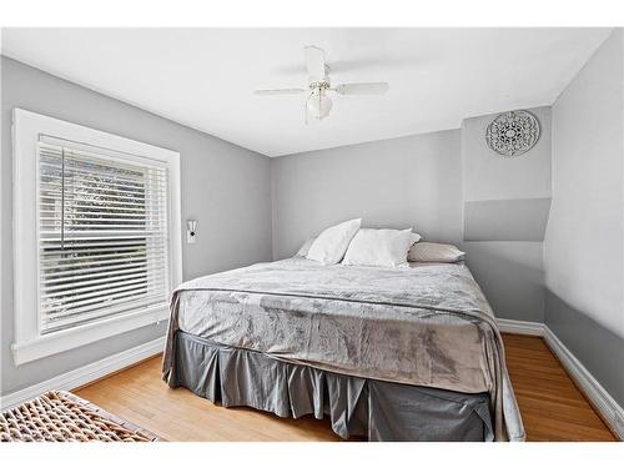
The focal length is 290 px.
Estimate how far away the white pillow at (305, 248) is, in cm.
364.3
